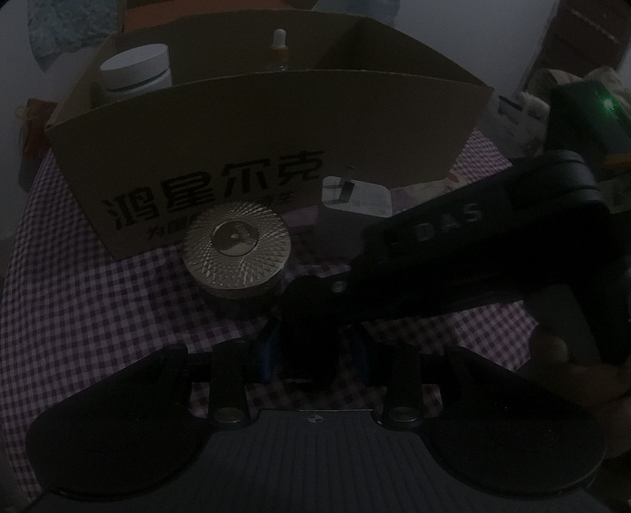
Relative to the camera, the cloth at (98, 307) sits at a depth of 15.2 centimetres.
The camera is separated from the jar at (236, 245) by 14.4 centimetres.
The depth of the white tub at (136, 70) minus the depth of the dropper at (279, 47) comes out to -8.8 centimetres.
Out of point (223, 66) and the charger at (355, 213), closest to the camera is the charger at (355, 213).
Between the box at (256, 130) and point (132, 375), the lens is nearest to point (132, 375).
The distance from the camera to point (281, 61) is 23.3 centimetres.
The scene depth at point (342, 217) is 16.8 centimetres.
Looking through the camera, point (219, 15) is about 21.9 centimetres away.
